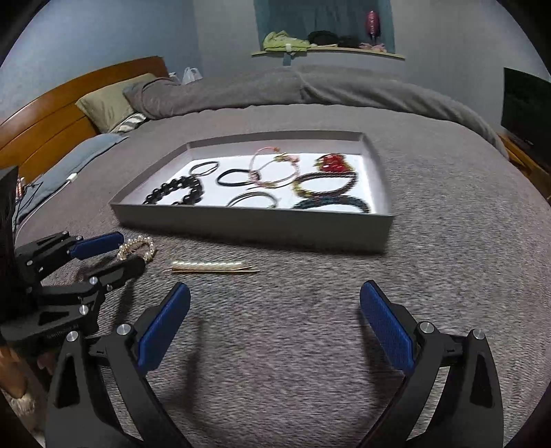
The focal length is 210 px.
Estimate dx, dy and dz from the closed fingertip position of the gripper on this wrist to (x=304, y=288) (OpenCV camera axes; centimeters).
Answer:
(2.0, 0.4, 0.5)

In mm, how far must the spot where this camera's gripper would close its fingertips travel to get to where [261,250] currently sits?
37

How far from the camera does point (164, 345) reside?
0.236 ft

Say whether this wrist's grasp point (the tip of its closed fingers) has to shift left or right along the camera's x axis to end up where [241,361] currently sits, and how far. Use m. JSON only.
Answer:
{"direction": "left", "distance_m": 0.020}

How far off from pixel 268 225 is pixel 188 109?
970mm

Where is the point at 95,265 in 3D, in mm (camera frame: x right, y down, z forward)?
(-191, 42, 166)

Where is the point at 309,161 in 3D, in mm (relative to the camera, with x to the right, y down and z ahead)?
(49, -87, 274)

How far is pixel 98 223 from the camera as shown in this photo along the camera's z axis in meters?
0.237

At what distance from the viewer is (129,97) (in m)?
0.924

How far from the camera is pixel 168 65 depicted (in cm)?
145.7

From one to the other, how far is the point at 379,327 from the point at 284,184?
7.10 inches

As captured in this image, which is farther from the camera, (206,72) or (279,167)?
(206,72)

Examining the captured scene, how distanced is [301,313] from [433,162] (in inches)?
11.77

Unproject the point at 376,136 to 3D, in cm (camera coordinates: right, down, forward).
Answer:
(19.7, -17.1, 34.5)

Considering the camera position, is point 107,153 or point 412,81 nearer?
point 107,153

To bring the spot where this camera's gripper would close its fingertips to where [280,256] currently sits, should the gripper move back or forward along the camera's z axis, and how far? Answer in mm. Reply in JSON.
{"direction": "forward", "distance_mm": 25}

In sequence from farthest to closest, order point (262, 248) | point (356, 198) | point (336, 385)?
1. point (356, 198)
2. point (262, 248)
3. point (336, 385)

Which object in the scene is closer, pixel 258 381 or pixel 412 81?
pixel 258 381

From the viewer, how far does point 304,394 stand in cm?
9.0

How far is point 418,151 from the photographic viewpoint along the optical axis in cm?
27.9

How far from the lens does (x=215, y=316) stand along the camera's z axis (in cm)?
12.7

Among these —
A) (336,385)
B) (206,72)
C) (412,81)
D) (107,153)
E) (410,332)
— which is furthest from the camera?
(206,72)

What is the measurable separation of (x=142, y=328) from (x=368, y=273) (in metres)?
0.137

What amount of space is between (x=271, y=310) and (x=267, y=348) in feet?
0.082

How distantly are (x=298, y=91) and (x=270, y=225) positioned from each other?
0.695m

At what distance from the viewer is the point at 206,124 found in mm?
593

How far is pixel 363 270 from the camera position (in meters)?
0.136
